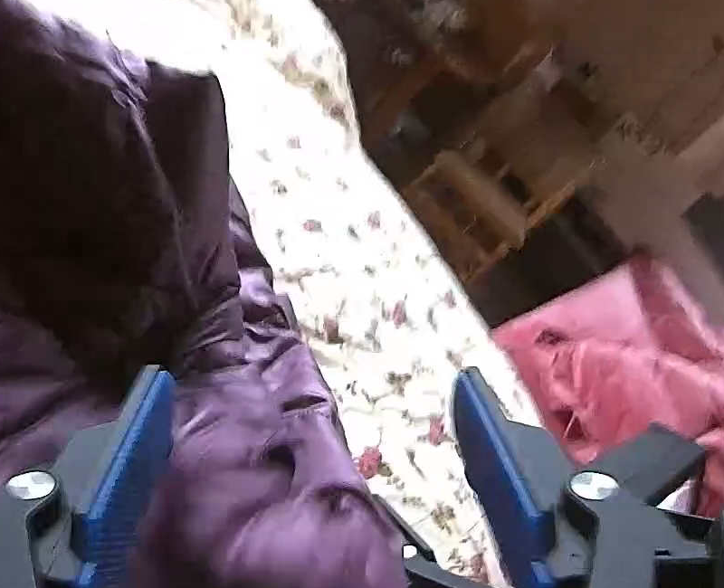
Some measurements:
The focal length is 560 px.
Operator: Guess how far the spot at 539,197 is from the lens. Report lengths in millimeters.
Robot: 1750 mm
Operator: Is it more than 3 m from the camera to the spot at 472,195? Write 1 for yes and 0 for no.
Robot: 0
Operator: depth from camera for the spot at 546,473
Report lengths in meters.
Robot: 0.087 m
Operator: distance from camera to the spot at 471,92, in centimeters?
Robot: 166.0 cm
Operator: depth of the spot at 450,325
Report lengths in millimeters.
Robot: 551 mm
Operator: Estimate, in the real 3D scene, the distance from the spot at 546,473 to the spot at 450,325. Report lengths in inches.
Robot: 18.4 in
